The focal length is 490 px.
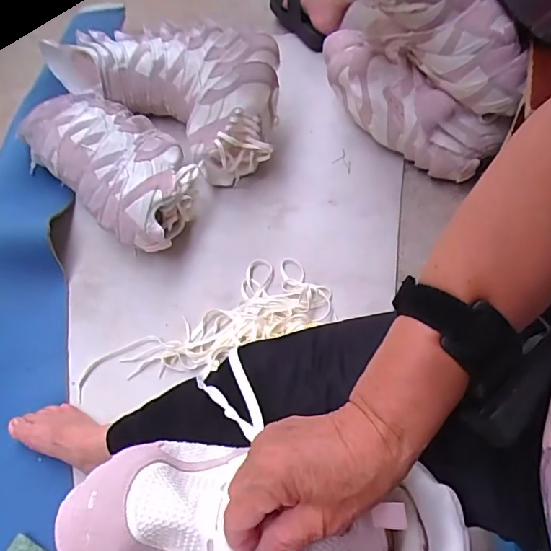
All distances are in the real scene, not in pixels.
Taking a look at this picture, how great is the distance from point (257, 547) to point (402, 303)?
16.5 cm

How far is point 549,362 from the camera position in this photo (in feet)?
1.028

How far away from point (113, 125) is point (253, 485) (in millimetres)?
718

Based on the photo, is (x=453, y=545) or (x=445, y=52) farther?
(x=445, y=52)

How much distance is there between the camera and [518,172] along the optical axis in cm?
26.2

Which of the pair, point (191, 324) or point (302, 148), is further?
point (302, 148)

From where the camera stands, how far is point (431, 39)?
2.456 feet

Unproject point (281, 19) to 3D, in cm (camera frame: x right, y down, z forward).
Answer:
(1.3, -52.6, 101.4)

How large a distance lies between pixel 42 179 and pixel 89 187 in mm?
157

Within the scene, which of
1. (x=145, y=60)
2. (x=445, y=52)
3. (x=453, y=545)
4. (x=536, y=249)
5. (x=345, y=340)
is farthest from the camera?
(x=145, y=60)

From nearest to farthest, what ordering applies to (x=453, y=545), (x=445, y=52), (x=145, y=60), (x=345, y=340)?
(x=453, y=545), (x=345, y=340), (x=445, y=52), (x=145, y=60)

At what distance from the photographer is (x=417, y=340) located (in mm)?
271

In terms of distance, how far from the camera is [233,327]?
2.500ft

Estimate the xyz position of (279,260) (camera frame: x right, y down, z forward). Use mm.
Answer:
(7, -25, 839)

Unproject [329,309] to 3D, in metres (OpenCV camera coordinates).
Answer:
(0.086, 0.055, 0.786)

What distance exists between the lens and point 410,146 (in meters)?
0.896

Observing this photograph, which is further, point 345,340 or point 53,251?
point 53,251

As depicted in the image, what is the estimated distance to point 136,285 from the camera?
0.825 m

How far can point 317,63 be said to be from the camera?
1026 millimetres

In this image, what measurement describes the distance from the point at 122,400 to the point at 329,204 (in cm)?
48.0

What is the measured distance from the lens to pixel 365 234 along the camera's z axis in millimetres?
893

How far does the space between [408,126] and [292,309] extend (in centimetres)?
38.3

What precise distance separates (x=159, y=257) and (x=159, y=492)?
0.580 m
